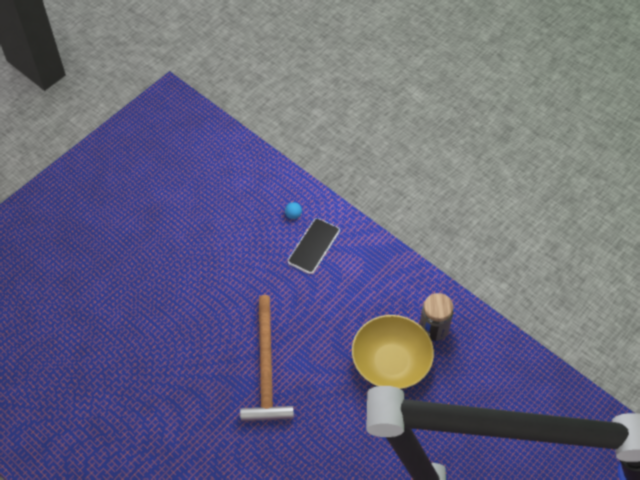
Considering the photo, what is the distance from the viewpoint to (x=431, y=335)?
223.6cm

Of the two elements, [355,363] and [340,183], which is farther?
[340,183]

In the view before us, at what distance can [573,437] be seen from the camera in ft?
5.61

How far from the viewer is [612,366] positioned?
3.15 m

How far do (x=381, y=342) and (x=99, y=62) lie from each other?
2.00 metres

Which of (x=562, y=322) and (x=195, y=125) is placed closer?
(x=195, y=125)

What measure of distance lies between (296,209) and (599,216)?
56.49 inches

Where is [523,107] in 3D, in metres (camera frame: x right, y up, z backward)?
(0.730, 0.476, -3.679)

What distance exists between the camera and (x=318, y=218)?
242.0cm

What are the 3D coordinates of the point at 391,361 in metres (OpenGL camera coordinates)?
(0.156, -0.264, -2.230)

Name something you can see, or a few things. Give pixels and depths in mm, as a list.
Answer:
- hammer [266,373]: 2190 mm
- bowl [392,351]: 2242 mm

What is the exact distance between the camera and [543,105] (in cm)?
368.4

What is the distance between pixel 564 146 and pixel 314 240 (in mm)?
1518

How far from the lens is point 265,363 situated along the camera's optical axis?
7.226 feet

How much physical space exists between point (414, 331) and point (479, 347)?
14.9 centimetres

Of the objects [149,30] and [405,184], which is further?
[149,30]

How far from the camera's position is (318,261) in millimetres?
2357

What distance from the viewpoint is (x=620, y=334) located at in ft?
10.51
